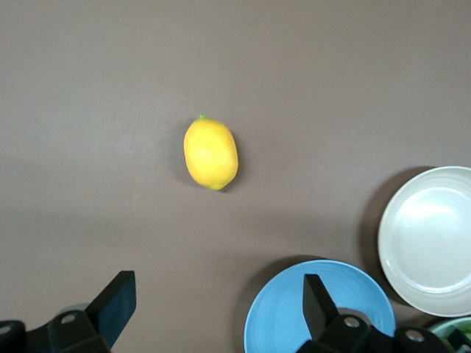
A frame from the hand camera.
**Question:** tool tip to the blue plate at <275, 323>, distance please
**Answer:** 10.2 inches

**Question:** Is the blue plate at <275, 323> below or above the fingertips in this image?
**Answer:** below

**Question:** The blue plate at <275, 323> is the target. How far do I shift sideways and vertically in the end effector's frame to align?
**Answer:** right 2.4 inches; down 5.9 inches

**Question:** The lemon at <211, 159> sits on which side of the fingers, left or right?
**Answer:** left

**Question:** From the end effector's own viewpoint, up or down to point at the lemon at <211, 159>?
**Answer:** up

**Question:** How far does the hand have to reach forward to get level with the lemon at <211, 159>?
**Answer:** 6.4 inches

